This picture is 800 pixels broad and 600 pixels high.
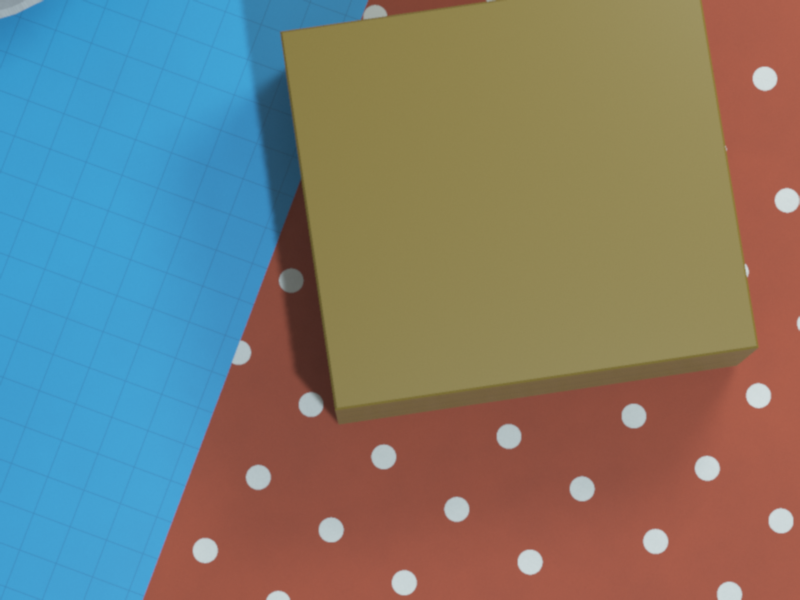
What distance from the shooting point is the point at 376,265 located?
104.2 centimetres

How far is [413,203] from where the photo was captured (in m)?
1.04

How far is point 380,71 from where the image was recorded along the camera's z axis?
3.449ft

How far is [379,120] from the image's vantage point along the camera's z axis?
1.05 m

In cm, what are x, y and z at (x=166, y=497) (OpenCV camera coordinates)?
(-9.0, 7.6, 109.9)

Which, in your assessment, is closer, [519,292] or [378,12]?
[519,292]

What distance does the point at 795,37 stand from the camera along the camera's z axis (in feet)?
3.68

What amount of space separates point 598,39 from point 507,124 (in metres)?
0.05

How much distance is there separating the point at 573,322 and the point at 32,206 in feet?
0.74

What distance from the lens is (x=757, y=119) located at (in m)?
1.12

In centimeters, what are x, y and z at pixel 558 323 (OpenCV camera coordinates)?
(5.8, 0.9, 104.0)

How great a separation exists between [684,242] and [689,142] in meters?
0.04

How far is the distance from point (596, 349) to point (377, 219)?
0.09 metres

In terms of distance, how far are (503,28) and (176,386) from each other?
19.1 cm

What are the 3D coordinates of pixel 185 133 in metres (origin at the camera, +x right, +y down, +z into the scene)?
(-0.084, -0.065, 1.117)

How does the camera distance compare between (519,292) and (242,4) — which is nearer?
(519,292)

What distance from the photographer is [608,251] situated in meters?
1.04

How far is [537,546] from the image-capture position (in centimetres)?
109.8

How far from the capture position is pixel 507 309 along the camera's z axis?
104.1 centimetres

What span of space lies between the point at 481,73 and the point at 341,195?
69mm

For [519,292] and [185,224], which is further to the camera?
[185,224]
